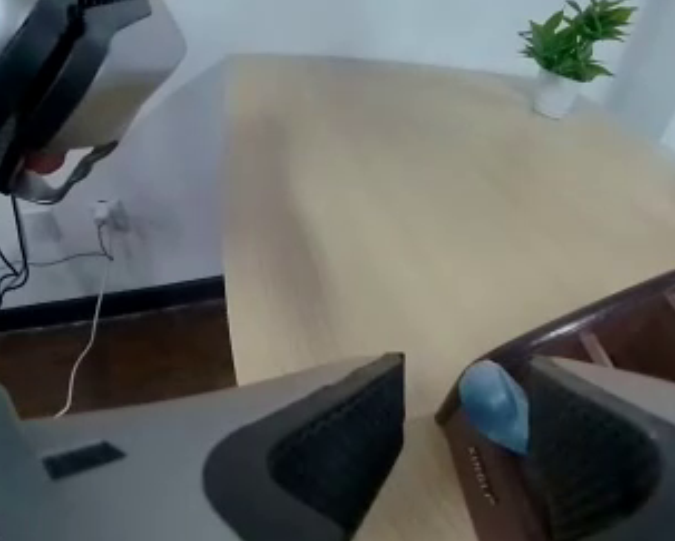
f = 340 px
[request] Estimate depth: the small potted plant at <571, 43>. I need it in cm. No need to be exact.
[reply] about 45 centimetres
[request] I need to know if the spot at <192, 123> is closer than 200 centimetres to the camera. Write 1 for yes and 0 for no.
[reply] 1
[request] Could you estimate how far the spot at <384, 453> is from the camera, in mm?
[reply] about 104 millimetres
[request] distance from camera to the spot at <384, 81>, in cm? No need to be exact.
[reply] about 59 centimetres
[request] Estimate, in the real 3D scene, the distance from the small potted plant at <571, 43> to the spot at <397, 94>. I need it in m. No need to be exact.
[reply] about 0.38 metres
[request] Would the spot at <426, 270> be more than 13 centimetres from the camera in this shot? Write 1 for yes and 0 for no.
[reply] 1
